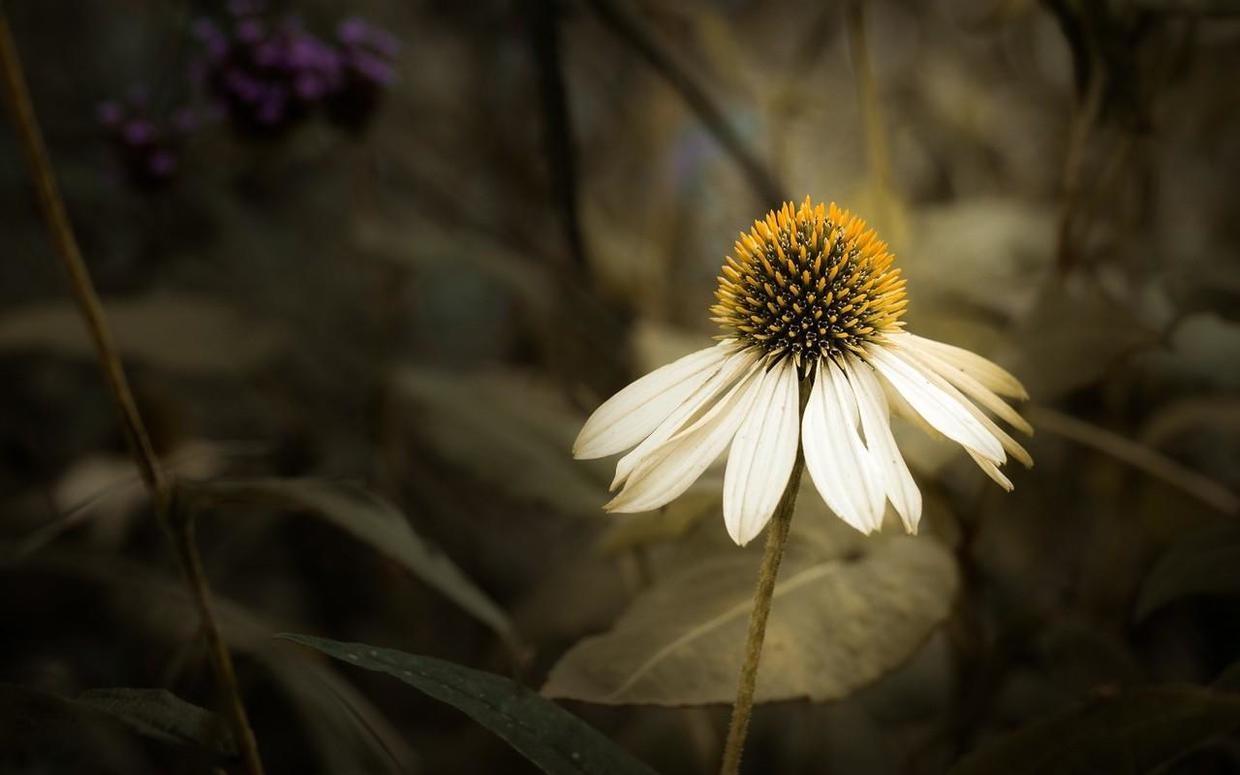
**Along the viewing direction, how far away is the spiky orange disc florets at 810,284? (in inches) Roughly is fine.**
9 inches from the camera.

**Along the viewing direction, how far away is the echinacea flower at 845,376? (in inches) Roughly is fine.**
8 inches from the camera.

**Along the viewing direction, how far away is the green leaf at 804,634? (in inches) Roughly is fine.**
9 inches from the camera.

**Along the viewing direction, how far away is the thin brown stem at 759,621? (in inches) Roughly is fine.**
8 inches from the camera.

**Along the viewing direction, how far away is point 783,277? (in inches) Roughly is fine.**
9 inches from the camera.

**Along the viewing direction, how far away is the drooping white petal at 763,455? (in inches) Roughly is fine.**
8 inches from the camera.

